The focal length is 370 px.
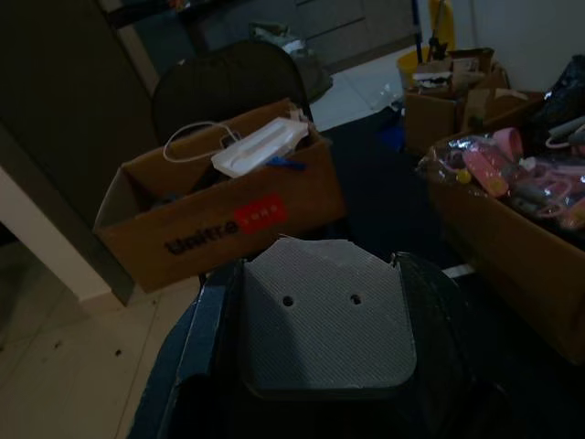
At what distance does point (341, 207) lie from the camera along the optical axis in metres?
0.749

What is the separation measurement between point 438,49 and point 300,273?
1.516 m

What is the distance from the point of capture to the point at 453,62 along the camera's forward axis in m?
1.225

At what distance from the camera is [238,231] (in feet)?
2.421

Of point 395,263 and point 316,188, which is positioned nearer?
point 395,263

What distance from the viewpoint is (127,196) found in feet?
2.892

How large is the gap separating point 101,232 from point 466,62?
1201 millimetres

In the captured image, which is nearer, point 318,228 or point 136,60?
point 318,228

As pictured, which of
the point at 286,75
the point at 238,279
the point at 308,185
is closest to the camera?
the point at 238,279

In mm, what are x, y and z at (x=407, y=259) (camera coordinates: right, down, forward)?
(32, 12, 102)

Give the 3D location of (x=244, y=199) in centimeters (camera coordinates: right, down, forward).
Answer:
(-8.7, -2.8, 69.9)

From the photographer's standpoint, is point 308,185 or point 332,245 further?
point 308,185

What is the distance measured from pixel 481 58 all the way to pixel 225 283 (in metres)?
1.424

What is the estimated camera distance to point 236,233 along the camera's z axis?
74.1 cm

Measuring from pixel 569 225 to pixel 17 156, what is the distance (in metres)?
1.442

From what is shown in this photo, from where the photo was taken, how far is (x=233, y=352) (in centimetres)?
8.2

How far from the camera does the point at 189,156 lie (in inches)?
37.31

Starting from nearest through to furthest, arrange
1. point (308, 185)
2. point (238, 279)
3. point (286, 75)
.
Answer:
point (238, 279) < point (308, 185) < point (286, 75)

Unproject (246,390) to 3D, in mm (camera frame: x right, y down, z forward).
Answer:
(-10, 41, 87)

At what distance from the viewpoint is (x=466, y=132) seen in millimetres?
939

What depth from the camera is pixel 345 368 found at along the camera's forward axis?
0.083 metres

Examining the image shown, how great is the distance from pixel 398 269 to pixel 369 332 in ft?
0.068

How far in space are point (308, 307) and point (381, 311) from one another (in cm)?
1.8
